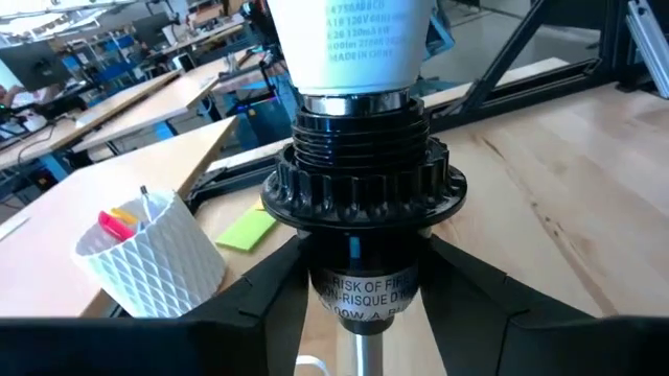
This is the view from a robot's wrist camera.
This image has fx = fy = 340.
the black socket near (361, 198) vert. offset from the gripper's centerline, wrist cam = up: 3 centimetres
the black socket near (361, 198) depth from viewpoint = 8 centimetres
